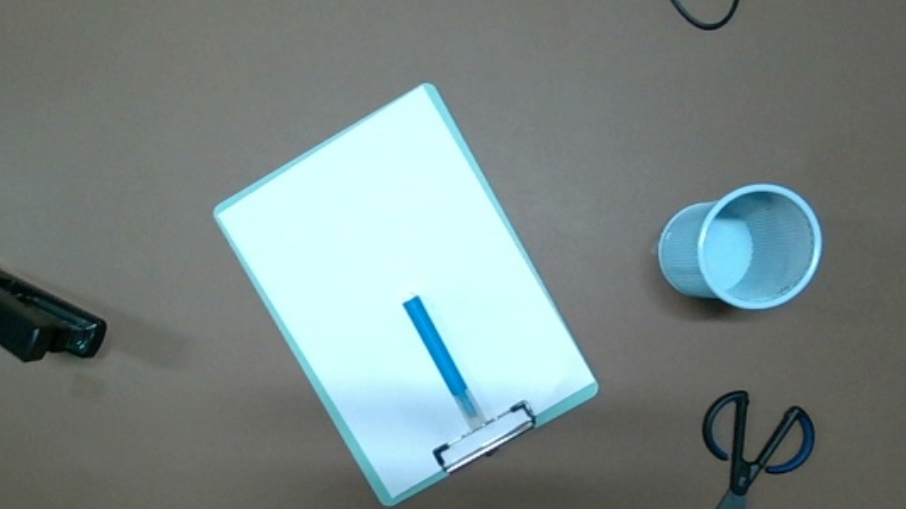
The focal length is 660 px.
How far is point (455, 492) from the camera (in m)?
0.60
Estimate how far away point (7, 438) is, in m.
0.61
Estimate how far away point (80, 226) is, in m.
0.58
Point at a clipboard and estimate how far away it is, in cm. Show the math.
Location: (384, 221)
Endpoints: (321, 145), (491, 452)
Size in the image = √((491 − 321)² + (452 − 145)²) = 351 px
True size ≈ 30.8 cm
Depth = focal length × true size / size in the image = 660 × 30.8 / 351 = 57.9 cm
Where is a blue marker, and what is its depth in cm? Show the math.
Location: (414, 306)
Endpoints: (410, 299), (479, 427)
Size in the image = √((479 − 410)² + (427 − 299)²) = 145 px
True size ≈ 12.9 cm
Depth = focal length × true size / size in the image = 660 × 12.9 / 145 = 58.7 cm
